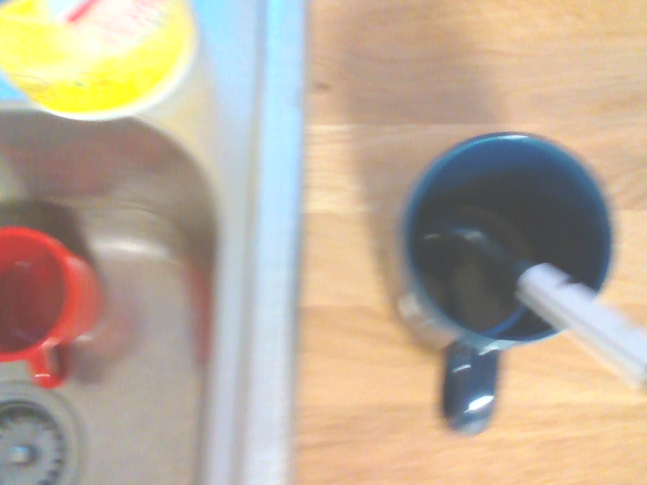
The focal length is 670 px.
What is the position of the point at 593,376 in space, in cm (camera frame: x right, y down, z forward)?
(13.5, 6.7, 33.6)

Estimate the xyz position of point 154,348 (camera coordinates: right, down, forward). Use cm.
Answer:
(-13.2, 8.2, 52.5)

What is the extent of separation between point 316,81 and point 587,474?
0.804ft

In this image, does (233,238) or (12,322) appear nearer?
(233,238)

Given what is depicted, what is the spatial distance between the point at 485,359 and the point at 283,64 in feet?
0.650

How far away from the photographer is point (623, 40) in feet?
1.235

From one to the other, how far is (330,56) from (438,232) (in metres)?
0.118

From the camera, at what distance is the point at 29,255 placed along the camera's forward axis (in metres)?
0.509

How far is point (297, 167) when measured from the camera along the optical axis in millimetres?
355

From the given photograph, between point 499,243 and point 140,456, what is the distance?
12.93 inches

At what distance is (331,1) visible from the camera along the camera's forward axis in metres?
0.381

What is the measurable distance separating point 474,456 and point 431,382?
40 mm

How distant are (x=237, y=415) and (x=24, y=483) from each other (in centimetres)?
27.8

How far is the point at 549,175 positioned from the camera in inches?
11.11

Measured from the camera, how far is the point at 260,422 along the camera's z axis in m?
0.323

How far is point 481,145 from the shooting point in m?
0.270

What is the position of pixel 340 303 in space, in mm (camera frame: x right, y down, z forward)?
(9, 31, 343)

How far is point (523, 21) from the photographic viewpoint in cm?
37.9

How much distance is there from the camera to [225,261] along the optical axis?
0.344 meters

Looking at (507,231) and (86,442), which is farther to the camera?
(86,442)

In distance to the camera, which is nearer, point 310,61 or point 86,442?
point 310,61
